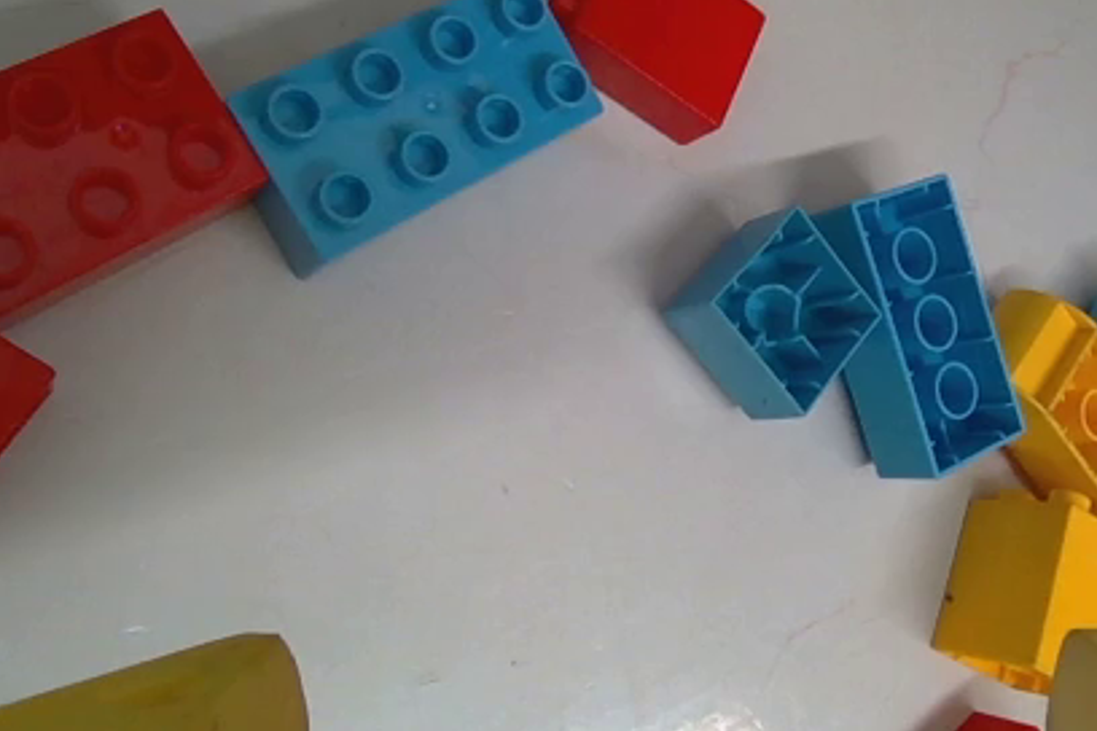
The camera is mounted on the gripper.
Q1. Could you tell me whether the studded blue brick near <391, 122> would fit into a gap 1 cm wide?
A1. No.

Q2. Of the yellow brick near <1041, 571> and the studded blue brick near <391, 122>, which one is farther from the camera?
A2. The yellow brick.

